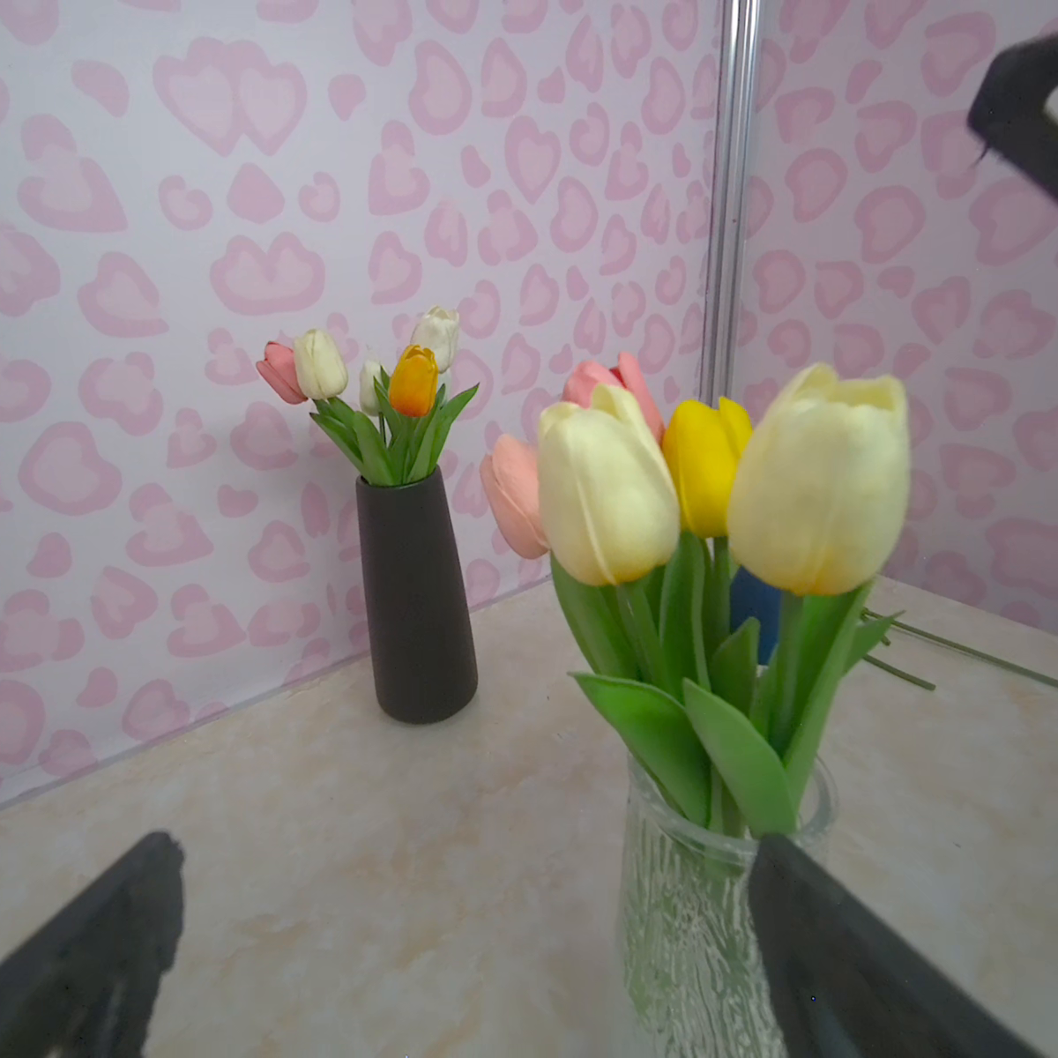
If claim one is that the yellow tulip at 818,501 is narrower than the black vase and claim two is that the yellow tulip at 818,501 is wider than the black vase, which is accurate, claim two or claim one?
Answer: claim one
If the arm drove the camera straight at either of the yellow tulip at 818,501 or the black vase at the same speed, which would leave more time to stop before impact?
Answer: the black vase
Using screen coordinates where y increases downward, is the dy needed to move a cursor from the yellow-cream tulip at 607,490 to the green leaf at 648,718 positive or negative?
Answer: positive
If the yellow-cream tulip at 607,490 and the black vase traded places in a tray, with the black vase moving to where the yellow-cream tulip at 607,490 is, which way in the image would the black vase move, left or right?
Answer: right
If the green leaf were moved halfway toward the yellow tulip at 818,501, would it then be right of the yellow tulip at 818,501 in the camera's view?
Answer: no
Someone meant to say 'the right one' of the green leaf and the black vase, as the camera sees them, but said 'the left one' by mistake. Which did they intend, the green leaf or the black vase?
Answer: the green leaf
